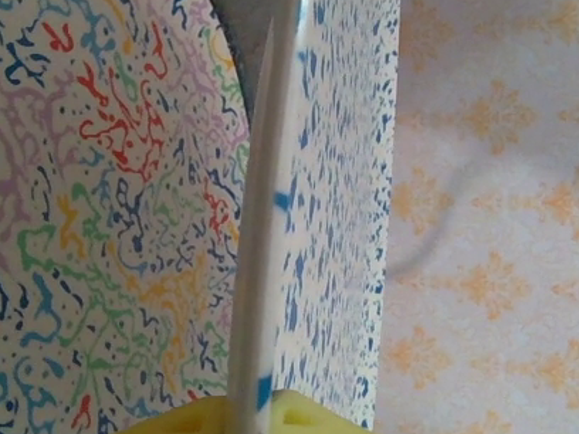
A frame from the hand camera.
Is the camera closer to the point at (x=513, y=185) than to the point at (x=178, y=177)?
nope
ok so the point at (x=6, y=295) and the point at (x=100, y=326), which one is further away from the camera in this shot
the point at (x=100, y=326)
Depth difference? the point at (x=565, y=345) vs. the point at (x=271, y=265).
approx. 414 mm
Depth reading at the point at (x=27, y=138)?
approx. 168 mm
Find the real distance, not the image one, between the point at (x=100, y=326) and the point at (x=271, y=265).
approx. 157 mm
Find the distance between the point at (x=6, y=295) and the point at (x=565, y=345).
approx. 454 mm
